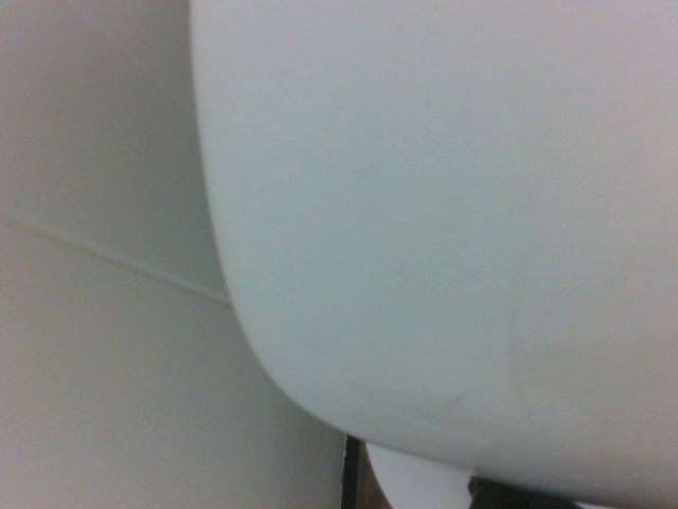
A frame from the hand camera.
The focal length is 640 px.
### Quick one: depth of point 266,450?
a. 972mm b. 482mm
b. 482mm

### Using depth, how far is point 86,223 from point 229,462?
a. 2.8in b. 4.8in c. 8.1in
c. 8.1in

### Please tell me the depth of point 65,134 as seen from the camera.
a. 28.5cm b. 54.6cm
a. 28.5cm

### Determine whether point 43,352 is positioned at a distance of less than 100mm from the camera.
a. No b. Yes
a. No

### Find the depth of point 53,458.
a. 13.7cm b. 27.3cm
b. 27.3cm

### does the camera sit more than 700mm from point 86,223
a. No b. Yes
a. No

